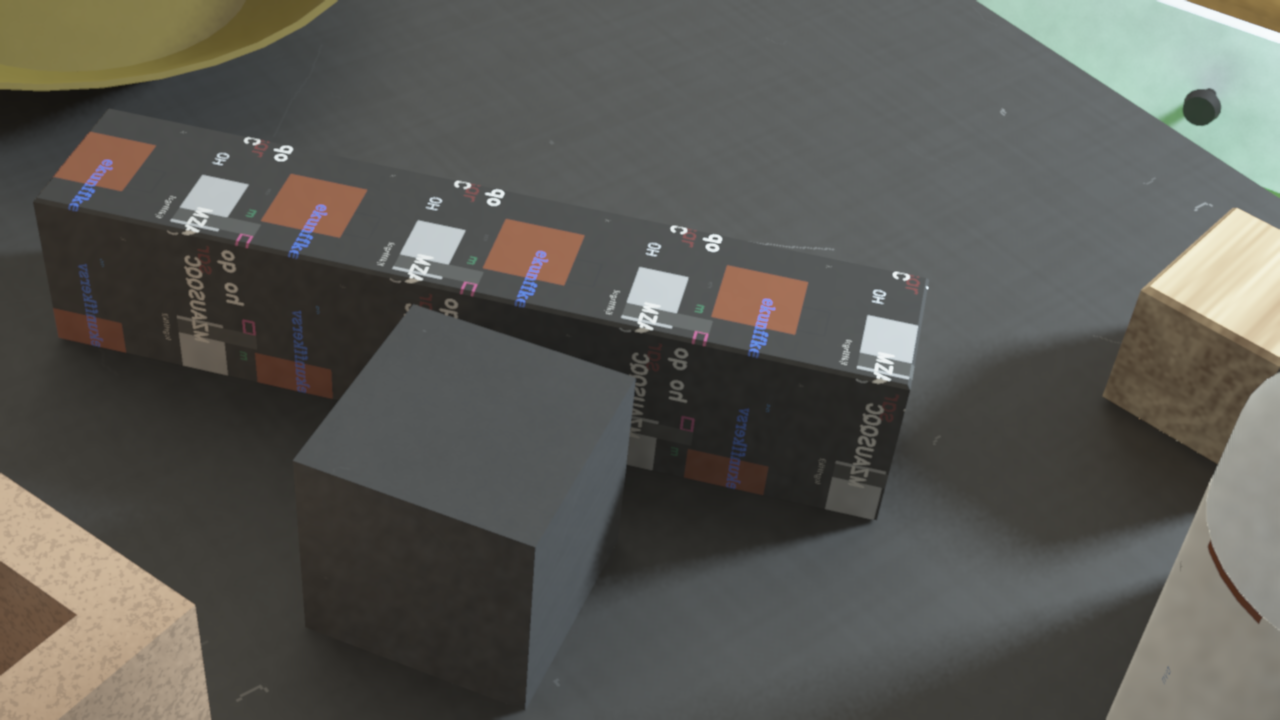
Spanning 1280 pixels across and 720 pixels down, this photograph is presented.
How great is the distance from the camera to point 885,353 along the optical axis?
39.1 centimetres

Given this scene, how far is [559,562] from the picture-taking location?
354 mm

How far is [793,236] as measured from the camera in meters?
0.490

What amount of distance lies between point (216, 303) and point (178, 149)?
4.0 cm

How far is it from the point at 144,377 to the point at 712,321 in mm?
141

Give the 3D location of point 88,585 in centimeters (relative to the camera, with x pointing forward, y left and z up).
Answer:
(28.7, 8.9, -3.7)

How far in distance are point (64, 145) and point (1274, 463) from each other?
1.143 ft

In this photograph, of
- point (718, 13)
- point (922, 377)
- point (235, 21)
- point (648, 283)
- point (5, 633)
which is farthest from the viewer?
point (718, 13)

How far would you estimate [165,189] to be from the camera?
0.413m

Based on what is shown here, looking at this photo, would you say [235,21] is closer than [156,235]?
No

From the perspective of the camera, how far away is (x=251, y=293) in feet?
1.346

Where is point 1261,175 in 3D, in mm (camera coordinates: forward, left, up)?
(1326, -466, 138)

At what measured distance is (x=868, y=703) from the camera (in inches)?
14.77

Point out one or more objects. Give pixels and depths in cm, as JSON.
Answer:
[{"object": "box", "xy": [578, 282], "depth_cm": 40.0}]

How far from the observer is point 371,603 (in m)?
0.363

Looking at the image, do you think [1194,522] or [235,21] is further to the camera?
[235,21]

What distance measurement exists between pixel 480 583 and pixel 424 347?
0.054 m

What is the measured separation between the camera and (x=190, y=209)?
40.8 centimetres
